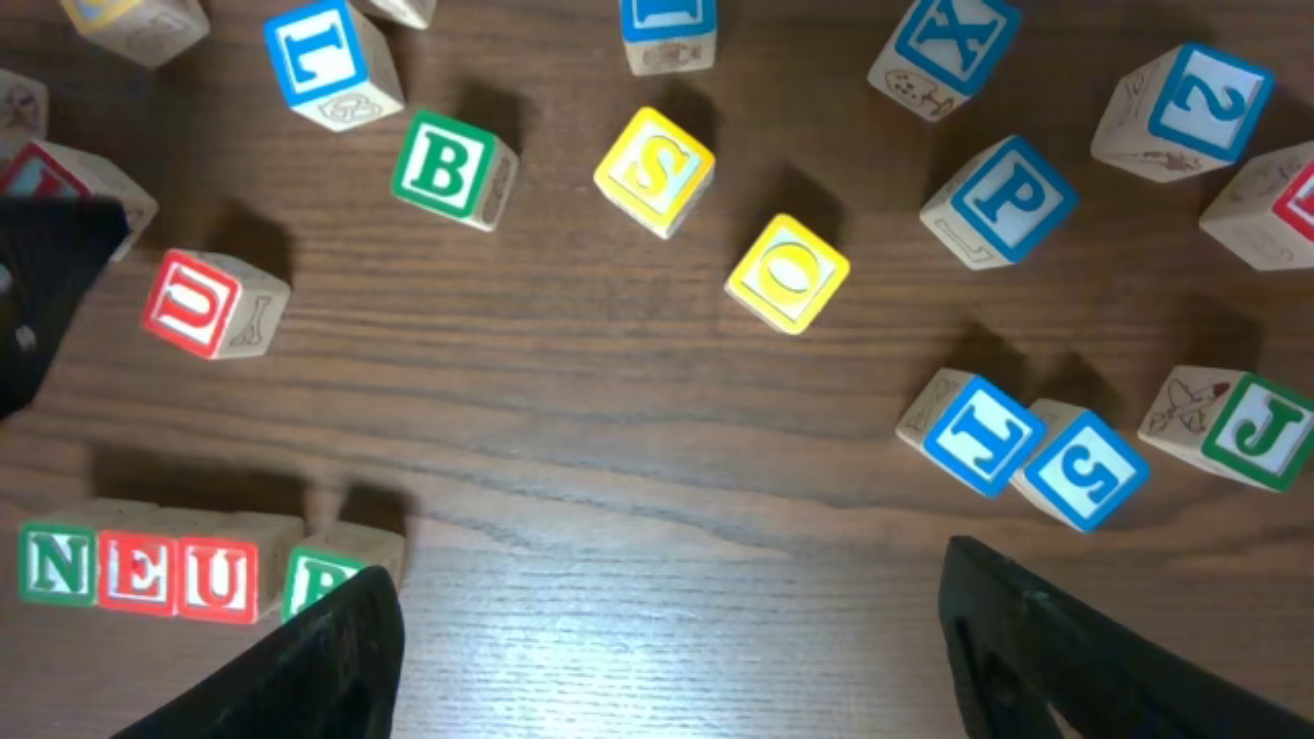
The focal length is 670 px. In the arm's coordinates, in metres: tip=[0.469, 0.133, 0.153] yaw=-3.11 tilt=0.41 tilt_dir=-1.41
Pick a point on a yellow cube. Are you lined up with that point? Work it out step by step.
Yellow cube: pixel (653, 171)
Where the gripper would land: (677, 451)
Error right in the picture ≈ -0.007 m
Error up in the picture ≈ 0.096 m
Picture right, in the arm's axes = (cos(yaw), sin(yaw)) = (cos(-3.11), sin(-3.11)) = (-1.000, -0.032)
Picture up, in the arm's axes = (-sin(yaw), cos(yaw)) = (0.032, -1.000)
Move = error right * picture right + error up * picture up = -0.007 * (-1.000, -0.032) + 0.096 * (0.032, -1.000) = (0.010, -0.096) m
Target = tip + move = (0.469, 0.133) + (0.010, -0.096) = (0.479, 0.037) m
Length of the move = sqrt(0.010^2 + (-0.096)^2) = 0.097 m
Lined up (within 0.02 m)? 0.097 >= 0.02, so no
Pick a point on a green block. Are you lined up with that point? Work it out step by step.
Green block: pixel (1261, 440)
Where the gripper would land: (677, 451)
Error right in the picture ≈ 0.185 m
Error up in the picture ≈ 0.010 m
Picture right, in the arm's axes = (cos(yaw), sin(yaw)) = (cos(-3.11), sin(-3.11)) = (-1.000, -0.032)
Picture up, in the arm's axes = (-sin(yaw), cos(yaw)) = (0.032, -1.000)
Move = error right * picture right + error up * picture up = 0.185 * (-1.000, -0.032) + 0.010 * (0.032, -1.000) = (-0.185, -0.016) m
Target = tip + move = (0.469, 0.133) + (-0.185, -0.016) = (0.284, 0.117) m
Length of the move = sqrt((-0.185)^2 + (-0.016)^2) = 0.186 m
Lined up (within 0.02 m)? 0.186 >= 0.02, so no
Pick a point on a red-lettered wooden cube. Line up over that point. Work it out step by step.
Red-lettered wooden cube: pixel (216, 300)
Where the gripper would land: (677, 451)
Error right in the picture ≈ -0.158 m
Error up in the picture ≈ 0.055 m
Picture right, in the arm's axes = (cos(yaw), sin(yaw)) = (cos(-3.11), sin(-3.11)) = (-1.000, -0.032)
Picture up, in the arm's axes = (-sin(yaw), cos(yaw)) = (0.032, -1.000)
Move = error right * picture right + error up * picture up = -0.158 * (-1.000, -0.032) + 0.055 * (0.032, -1.000) = (0.160, -0.050) m
Target = tip + move = (0.469, 0.133) + (0.160, -0.050) = (0.629, 0.083) m
Length of the move = sqrt(0.160^2 + (-0.050)^2) = 0.168 m
Lined up to begin with (within 0.02 m)? 0.168 >= 0.02, so no
